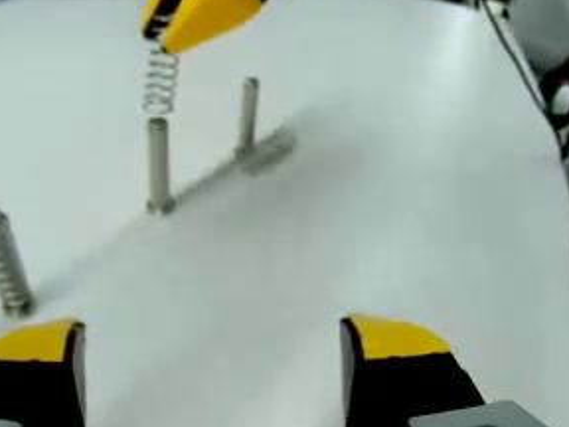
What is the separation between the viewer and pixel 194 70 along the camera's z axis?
0.449 meters

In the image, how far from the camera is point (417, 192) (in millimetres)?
292

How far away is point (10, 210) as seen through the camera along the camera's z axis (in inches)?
8.54

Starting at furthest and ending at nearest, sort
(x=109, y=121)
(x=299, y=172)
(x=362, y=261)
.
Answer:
(x=109, y=121) → (x=299, y=172) → (x=362, y=261)

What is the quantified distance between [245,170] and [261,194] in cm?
2.9

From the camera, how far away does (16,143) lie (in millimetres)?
276

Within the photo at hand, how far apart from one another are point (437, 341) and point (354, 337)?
21mm

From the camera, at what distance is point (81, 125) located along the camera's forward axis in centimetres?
31.3

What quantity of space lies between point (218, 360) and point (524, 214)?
241 millimetres

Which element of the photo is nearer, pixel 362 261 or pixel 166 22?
pixel 166 22

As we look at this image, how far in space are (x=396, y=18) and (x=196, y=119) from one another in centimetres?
75.2

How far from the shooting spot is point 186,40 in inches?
6.76

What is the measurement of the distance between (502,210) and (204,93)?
0.951 ft

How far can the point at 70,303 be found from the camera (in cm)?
17.6

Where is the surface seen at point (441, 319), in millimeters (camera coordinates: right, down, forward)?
(81, 56, 201)

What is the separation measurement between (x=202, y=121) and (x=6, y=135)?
0.552 ft

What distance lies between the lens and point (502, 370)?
175 millimetres

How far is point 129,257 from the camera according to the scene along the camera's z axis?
20.8 cm

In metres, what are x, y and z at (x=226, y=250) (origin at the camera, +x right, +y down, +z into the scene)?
(-0.031, 0.020, 0.225)

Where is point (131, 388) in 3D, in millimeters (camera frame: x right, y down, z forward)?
(-57, 73, 151)

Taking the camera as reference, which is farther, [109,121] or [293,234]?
[109,121]

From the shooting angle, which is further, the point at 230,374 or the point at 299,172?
the point at 299,172

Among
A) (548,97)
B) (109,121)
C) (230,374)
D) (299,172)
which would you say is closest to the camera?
(230,374)
